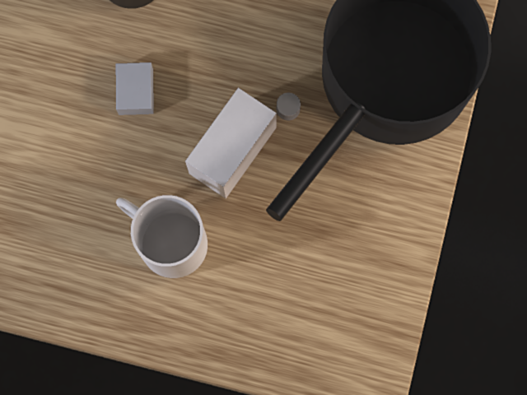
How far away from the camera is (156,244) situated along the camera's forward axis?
4.925 ft

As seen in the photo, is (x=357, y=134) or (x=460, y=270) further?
(x=460, y=270)

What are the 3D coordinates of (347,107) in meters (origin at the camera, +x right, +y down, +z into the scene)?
(0.100, -0.107, 1.427)

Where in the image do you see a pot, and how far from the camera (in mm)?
[394, 75], 1542 mm

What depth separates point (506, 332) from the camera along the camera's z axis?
7.153 ft

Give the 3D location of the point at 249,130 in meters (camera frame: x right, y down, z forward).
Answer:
(-0.016, -0.081, 1.458)

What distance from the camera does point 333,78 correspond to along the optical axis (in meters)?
1.426

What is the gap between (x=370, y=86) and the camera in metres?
1.539

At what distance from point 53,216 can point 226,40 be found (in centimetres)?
31.5

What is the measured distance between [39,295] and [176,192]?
0.212 meters

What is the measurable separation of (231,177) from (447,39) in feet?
1.123

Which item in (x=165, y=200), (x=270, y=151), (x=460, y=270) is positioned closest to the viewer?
(x=165, y=200)

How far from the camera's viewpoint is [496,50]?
2.284 meters

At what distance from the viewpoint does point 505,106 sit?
89.06 inches

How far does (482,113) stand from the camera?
2.260 metres

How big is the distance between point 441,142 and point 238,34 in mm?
296

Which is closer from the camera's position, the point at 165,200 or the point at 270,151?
the point at 165,200

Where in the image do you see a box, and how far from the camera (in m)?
[134, 88], 1.515 m

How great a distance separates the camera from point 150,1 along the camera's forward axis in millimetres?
1557
